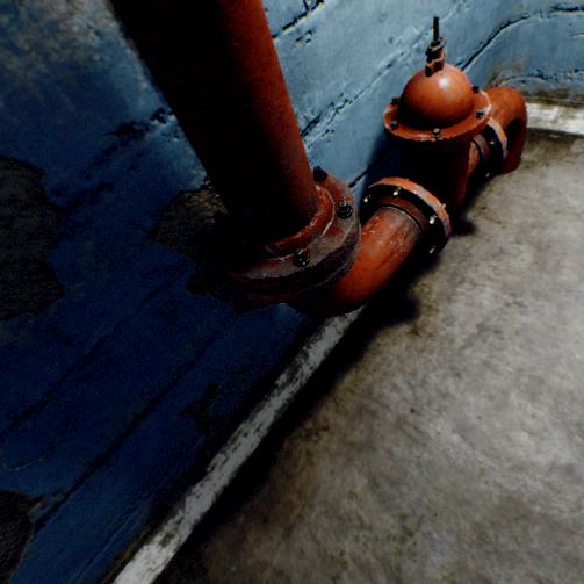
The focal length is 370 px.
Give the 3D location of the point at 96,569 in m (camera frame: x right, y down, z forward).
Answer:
(-0.65, 0.93, 1.31)

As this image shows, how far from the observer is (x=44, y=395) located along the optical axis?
2.98ft

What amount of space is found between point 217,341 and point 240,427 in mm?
488

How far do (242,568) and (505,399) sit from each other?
118 centimetres

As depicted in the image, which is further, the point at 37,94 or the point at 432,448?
the point at 432,448

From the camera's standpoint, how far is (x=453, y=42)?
63.0 inches

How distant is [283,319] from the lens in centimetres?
152

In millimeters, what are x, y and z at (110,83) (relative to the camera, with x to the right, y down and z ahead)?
(-352, -410, 729)

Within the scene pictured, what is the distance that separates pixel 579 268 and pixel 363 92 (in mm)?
1286

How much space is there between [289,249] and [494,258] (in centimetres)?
140

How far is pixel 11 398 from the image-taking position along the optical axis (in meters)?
0.85

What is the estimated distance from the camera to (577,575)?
1.12 metres

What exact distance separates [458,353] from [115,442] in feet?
4.41

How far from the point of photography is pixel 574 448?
1292 mm

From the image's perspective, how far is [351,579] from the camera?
4.19 ft

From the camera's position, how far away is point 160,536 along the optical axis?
144 centimetres

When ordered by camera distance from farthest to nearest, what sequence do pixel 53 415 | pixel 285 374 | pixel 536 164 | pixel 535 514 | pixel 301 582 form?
pixel 536 164 > pixel 285 374 > pixel 301 582 > pixel 535 514 > pixel 53 415

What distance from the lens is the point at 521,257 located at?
1.78 metres

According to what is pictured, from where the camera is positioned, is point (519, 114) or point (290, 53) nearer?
point (290, 53)

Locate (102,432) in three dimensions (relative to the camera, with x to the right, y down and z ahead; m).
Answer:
(-0.53, 0.39, 1.08)

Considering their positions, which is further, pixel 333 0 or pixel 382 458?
pixel 382 458

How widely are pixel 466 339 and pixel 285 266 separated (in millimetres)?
1139

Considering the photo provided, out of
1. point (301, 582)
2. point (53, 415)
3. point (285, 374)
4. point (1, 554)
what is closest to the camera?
point (53, 415)
